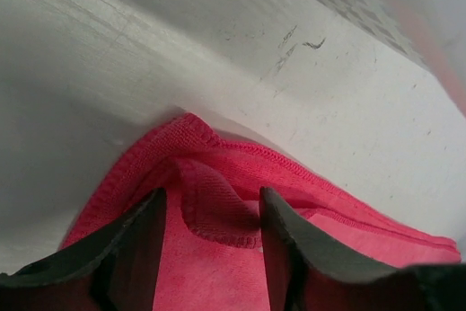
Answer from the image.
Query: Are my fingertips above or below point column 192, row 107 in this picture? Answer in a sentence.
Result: The fingertips appear below point column 192, row 107 in the picture.
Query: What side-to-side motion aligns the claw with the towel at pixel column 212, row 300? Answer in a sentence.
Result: Taken left-right from the claw, the towel at pixel column 212, row 300 is located 5 mm to the left.
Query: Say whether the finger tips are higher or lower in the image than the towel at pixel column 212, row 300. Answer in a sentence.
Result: In the image, the finger tips appear higher than the towel at pixel column 212, row 300.
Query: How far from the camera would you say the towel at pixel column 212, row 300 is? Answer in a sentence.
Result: Along the camera's viewing axis, the towel at pixel column 212, row 300 is 212 mm out.
